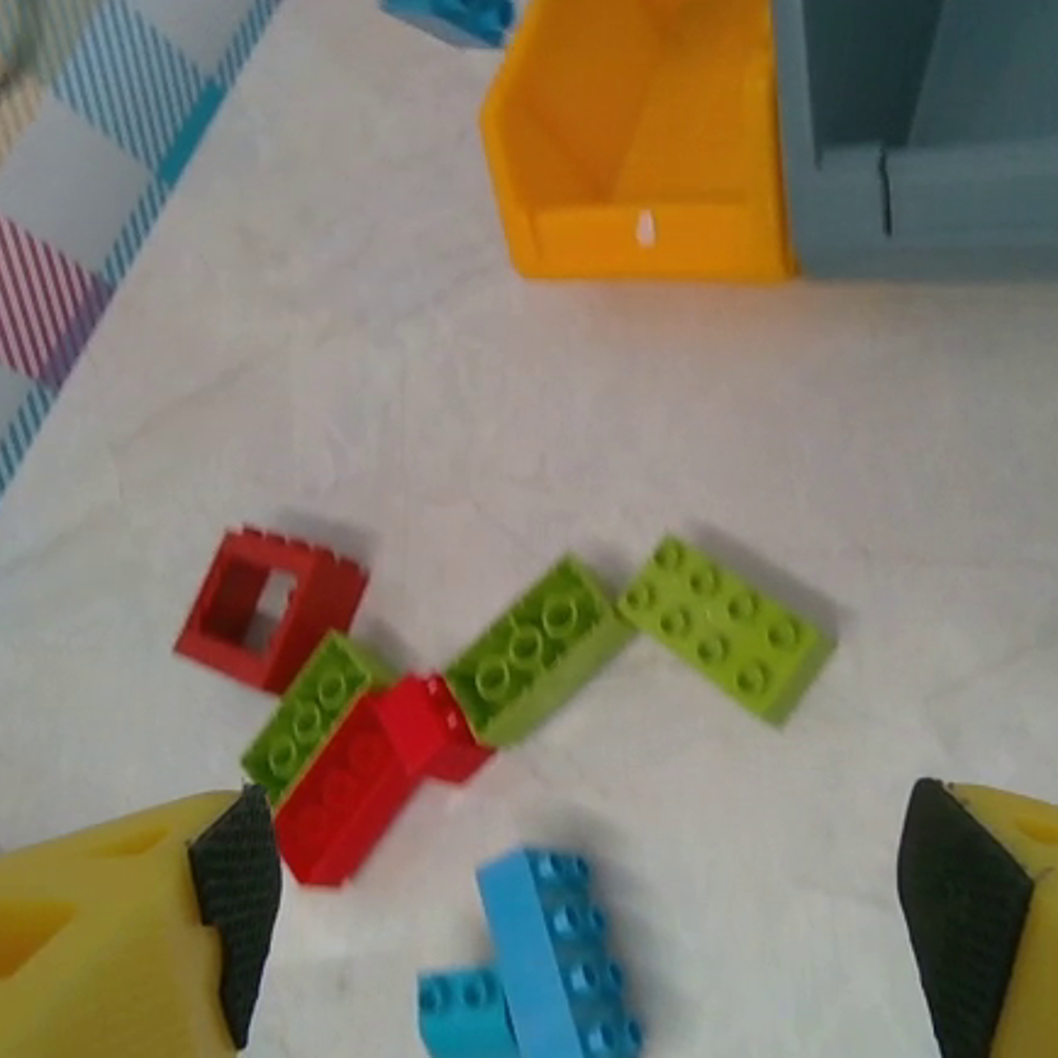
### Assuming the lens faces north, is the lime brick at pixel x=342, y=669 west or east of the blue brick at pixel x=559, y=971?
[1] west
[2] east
[1] west

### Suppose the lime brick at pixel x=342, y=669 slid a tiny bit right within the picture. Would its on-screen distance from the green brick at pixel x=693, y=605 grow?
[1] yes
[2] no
[2] no

